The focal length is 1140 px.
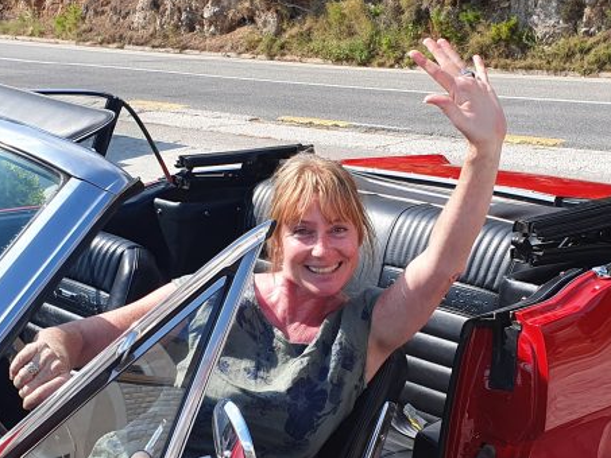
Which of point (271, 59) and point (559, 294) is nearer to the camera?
point (559, 294)

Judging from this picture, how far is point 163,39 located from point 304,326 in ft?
92.6

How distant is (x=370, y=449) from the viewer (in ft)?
8.34

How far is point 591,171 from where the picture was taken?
11044 millimetres

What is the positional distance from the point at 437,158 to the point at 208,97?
43.7 feet

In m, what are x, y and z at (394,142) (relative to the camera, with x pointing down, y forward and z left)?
(-1.01, 13.23, -1.04)

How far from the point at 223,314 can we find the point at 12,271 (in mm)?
364

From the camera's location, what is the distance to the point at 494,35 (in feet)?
76.3

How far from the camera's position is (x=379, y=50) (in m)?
24.0

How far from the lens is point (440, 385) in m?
3.55

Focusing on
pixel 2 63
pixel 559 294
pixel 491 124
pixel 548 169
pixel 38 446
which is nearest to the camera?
pixel 38 446

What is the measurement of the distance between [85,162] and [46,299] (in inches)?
10.9

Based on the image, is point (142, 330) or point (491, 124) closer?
point (142, 330)

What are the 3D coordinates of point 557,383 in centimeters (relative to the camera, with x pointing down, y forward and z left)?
(39, 285, -64)

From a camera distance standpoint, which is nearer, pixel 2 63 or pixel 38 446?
pixel 38 446

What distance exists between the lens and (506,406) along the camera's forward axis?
2882 mm

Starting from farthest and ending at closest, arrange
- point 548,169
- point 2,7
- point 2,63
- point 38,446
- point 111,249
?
point 2,7, point 2,63, point 548,169, point 111,249, point 38,446

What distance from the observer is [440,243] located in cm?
256

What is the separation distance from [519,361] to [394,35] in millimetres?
22311

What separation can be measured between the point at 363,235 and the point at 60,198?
82cm

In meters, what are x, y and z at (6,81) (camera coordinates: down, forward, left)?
(-2.67, 21.05, 5.40)

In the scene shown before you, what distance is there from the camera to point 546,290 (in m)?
3.11

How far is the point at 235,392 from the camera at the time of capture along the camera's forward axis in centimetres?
244
